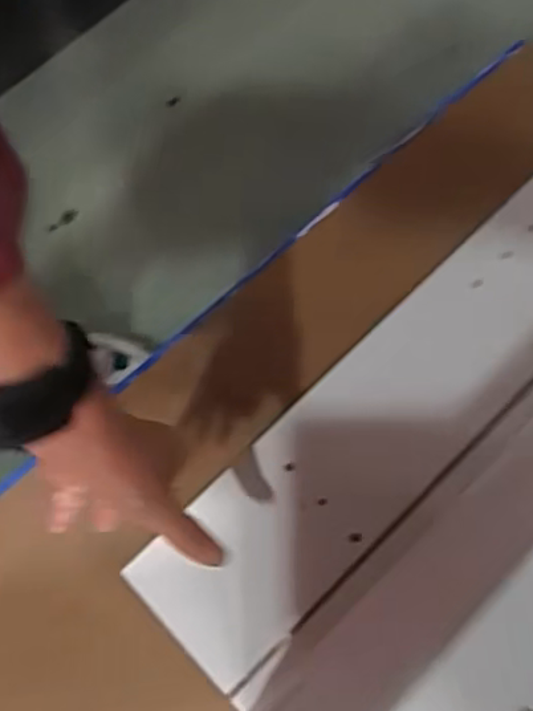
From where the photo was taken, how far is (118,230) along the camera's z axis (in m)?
0.863

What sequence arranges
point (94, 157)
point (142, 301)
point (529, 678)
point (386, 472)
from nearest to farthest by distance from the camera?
point (529, 678) < point (386, 472) < point (142, 301) < point (94, 157)

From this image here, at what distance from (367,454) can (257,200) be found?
436 mm

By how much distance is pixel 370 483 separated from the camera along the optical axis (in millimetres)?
512

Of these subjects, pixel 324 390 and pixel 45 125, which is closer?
pixel 324 390

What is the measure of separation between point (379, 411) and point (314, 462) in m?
0.056

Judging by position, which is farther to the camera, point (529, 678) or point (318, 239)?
point (318, 239)

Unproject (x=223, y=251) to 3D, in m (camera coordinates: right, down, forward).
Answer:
(-0.046, -0.116, 0.839)

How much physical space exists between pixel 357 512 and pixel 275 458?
67 millimetres

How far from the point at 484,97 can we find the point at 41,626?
670mm

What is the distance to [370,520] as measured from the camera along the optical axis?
0.507 m

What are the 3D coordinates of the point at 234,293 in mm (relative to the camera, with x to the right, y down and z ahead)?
(-28, -58, 701)

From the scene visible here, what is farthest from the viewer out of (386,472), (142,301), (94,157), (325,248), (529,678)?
(94,157)

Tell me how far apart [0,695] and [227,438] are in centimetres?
26.2

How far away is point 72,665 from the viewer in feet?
2.098

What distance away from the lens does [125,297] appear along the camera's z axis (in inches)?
32.28

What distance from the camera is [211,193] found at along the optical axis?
0.881 metres

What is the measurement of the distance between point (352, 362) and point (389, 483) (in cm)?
8.5

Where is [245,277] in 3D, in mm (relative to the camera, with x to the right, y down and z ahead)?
(-17, -72, 692)

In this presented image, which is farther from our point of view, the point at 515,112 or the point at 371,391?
the point at 515,112

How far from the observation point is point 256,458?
52.7cm

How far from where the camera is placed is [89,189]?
894mm

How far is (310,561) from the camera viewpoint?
50.8 cm
